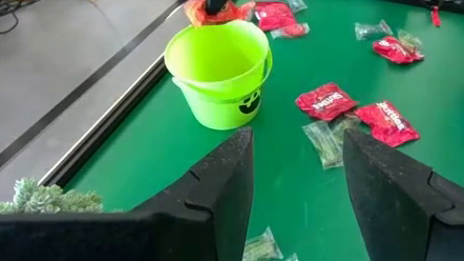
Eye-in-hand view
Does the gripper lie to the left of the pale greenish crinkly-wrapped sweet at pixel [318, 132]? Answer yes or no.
Yes
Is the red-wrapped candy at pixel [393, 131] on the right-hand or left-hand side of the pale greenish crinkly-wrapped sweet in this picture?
Right
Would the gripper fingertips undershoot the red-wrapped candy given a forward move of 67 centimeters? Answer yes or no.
No
